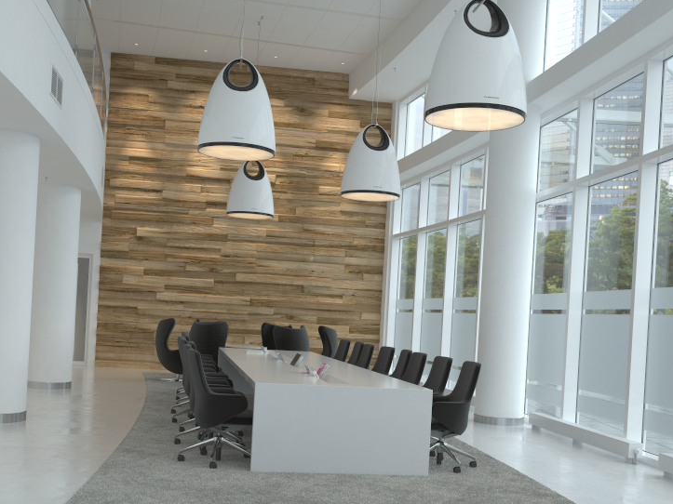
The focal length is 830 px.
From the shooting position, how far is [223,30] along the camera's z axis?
636 inches

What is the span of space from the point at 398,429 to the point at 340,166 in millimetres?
12042

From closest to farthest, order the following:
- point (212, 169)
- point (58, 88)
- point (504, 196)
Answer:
point (58, 88), point (504, 196), point (212, 169)

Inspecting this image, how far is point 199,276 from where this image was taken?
17.8 meters

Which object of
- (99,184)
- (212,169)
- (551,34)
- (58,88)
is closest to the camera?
(58,88)

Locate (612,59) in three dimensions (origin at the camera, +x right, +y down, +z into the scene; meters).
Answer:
(3.01, -2.09, 9.34)

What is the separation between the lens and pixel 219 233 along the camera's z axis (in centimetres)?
1789

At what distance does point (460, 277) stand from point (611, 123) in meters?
5.23

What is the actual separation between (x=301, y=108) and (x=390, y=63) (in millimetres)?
3070

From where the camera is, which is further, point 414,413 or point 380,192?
point 380,192

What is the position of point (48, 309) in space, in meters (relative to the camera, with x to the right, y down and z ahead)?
(-4.33, 0.86, 12.28)

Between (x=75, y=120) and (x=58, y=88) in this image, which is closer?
(x=58, y=88)

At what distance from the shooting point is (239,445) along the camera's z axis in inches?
282

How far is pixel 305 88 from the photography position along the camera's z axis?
18429 mm

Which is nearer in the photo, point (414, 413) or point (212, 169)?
point (414, 413)

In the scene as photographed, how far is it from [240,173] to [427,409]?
8918mm

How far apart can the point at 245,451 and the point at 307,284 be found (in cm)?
1126

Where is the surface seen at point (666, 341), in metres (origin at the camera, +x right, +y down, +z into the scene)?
(3.34, 0.92, 8.43)

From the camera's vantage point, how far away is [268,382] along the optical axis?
22.0 ft

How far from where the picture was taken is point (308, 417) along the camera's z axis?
6.69m

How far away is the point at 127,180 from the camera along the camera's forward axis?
696 inches

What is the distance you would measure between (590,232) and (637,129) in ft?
4.76

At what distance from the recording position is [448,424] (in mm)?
7156
